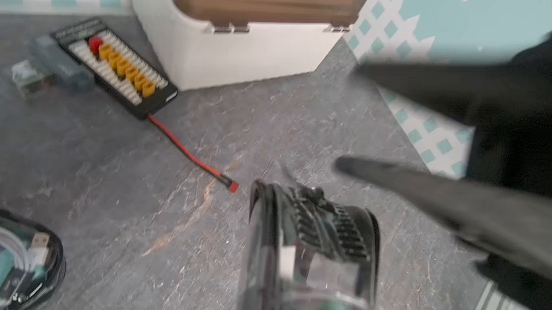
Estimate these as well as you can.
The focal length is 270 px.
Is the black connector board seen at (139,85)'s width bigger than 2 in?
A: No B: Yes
B
